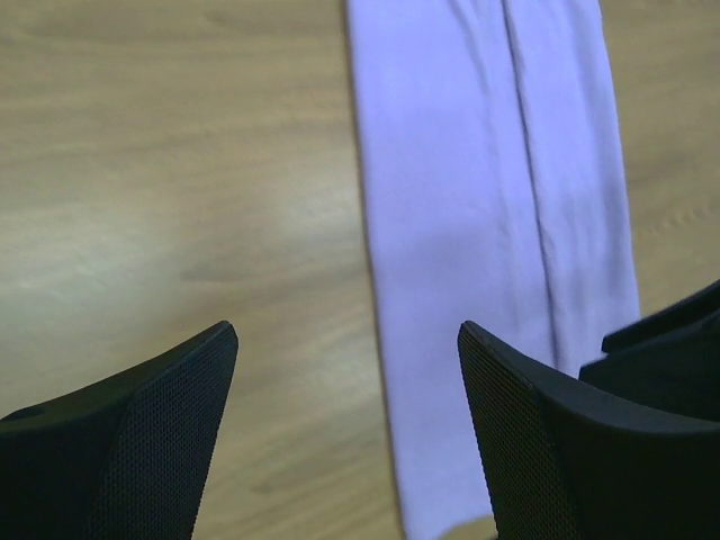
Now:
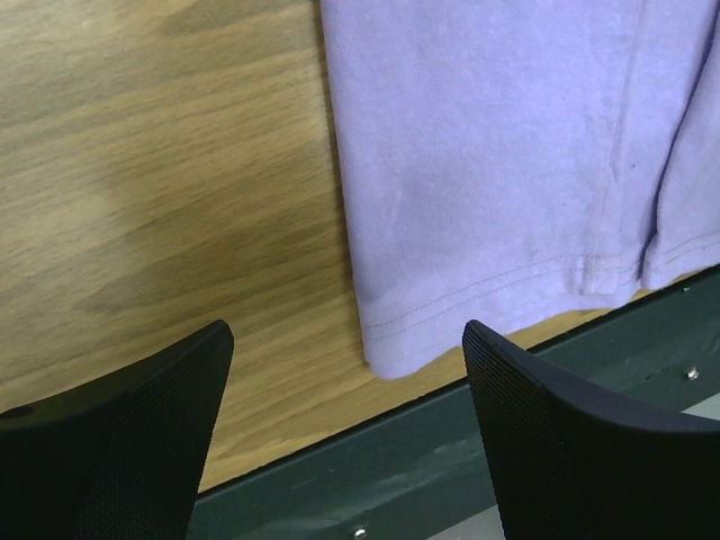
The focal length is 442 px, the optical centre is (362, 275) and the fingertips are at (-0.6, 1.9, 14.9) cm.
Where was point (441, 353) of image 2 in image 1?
[451, 525]
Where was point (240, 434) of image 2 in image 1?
out of view
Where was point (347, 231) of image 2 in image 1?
[391, 434]
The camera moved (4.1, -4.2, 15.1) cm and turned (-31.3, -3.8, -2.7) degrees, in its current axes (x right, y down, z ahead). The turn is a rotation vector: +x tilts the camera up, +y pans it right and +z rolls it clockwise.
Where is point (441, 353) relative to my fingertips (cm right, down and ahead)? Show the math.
Match in image 1: (451, 525)
Lens distortion: small
Corrected for the turn = (451, 525) rotated by (31.3, 3.8, 2.7) degrees = (463, 266)
Disparity in y = 266 - 353 = -87 px
Pixels from centre = 266 - 275 = -9 px
Depth = (focal length × move down - pixels from centre × move ahead) / disparity = (442 × (-4.2) - (-9) × 15.1) / (-87) = (-1856.4 - (-135.9)) / (-87) = -1720.5 / (-87) = 19.8 cm
Right of the camera = (x - centre x) × depth / focal length = (441 - 362) × 19.8 / 442 = 3.5 cm
Down from the camera = (y - centre y) × depth / focal length = (353 - 275) × 19.8 / 442 = 3.5 cm
Offset = (right, down, depth) - fingertips = (3.5, 3.5, 19.8) - (-0.6, 1.9, 14.9) = (4.1, 1.6, 4.9) cm
Would the fingertips close on that exact spot? no
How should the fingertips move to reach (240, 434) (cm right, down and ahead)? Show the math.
Match in image 1: out of view, so can't triangulate
Depth ≈ 19.6 cm
Right of the camera = (x - centre x) × depth / focal length = (240 - 362) × 19.6 / 442 = -5.4 cm
Down from the camera = (y - centre y) × depth / focal length = (434 - 275) × 19.6 / 442 = 7.1 cm
Offset = (right, down, depth) - fingertips = (-5.4, 7.1, 19.6) - (-0.6, 1.9, 14.9) = (-4.8, 5.2, 4.7) cm
Would the fingertips close on that exact spot? no
